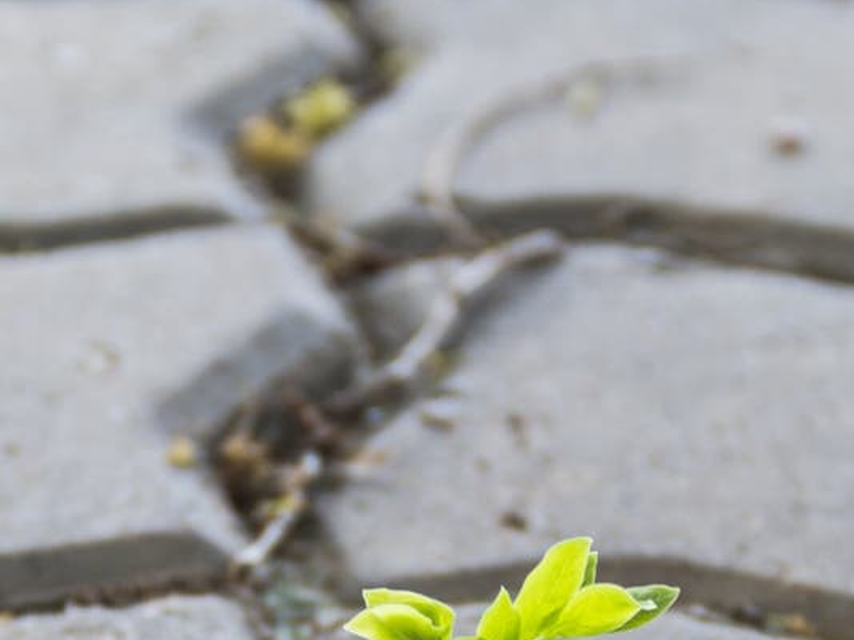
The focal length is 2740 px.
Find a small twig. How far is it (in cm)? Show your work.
Pixel: (491, 119)
Opposite edges: (421, 199), (670, 58)
Size in pixels = √((670 − 421)² + (199 − 58)²) = 286 px
Actual size ≈ 8.6 cm
Distance = focal length × actual size / size in pixels = 2740 × 8.6 / 286 = 82.4 cm
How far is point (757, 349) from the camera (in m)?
0.710
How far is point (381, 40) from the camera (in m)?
0.947
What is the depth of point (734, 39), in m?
0.919
